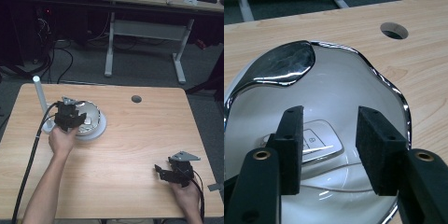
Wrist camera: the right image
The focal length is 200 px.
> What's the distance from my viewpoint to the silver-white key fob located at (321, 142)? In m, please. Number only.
0.172
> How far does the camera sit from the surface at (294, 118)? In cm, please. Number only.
9.2
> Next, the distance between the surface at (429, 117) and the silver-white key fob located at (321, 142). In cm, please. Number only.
16.1
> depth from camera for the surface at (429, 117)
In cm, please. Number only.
26.7
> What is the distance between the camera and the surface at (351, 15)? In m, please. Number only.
0.366
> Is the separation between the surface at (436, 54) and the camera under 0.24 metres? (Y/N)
N
